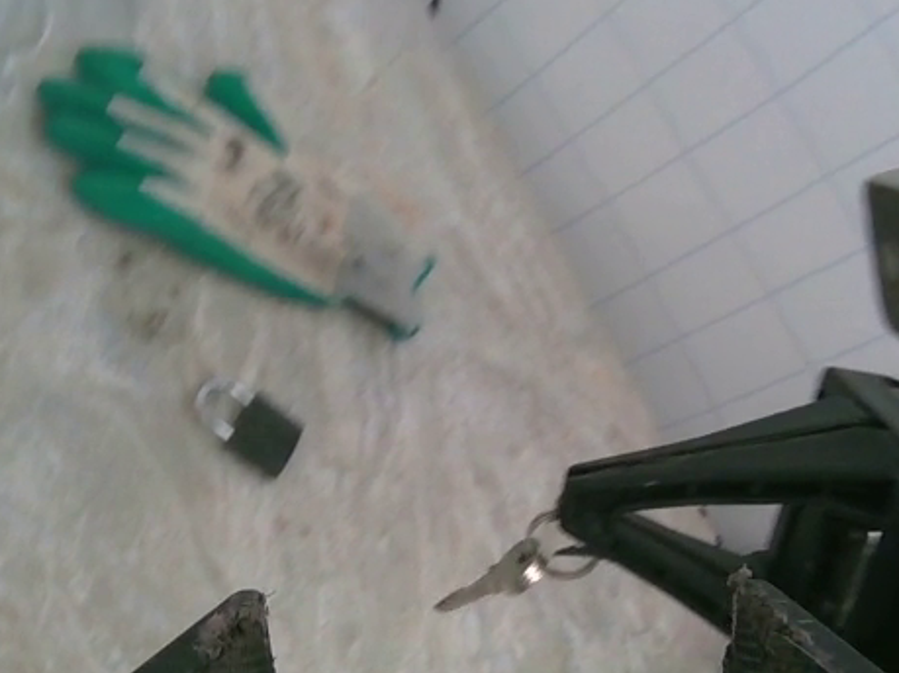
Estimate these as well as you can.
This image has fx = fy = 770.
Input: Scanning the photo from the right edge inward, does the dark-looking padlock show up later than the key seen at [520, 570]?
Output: yes
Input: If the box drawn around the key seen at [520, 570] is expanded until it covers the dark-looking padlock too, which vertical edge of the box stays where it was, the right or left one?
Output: right
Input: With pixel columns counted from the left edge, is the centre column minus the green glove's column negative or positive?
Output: positive
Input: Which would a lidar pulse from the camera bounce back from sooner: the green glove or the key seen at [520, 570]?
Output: the key
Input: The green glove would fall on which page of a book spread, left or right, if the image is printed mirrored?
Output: right
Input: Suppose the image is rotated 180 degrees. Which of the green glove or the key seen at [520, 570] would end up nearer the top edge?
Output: the key
